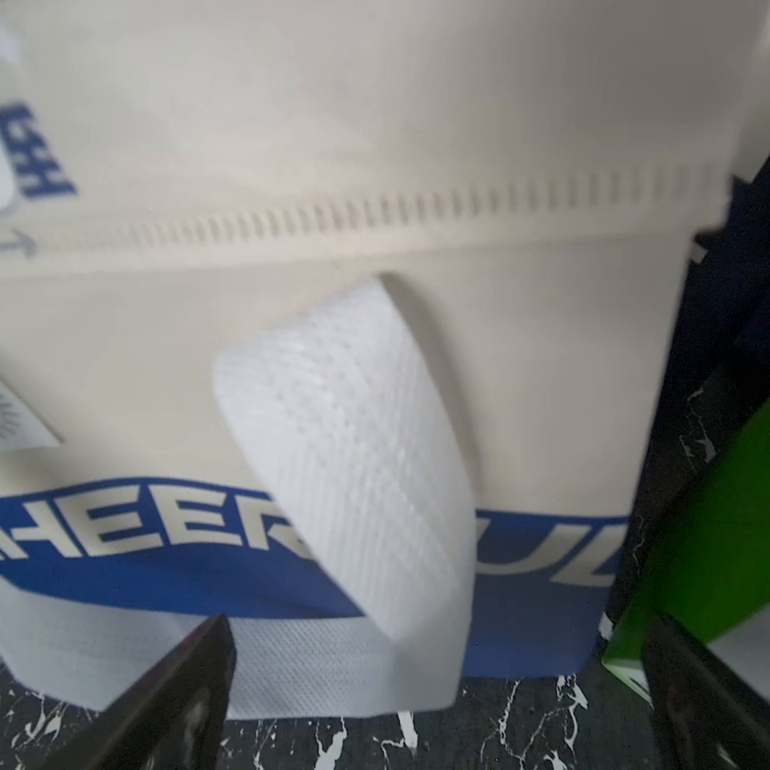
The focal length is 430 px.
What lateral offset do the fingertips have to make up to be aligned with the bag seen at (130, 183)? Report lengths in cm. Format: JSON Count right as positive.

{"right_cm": -4.1}

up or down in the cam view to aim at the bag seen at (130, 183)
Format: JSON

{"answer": "up"}

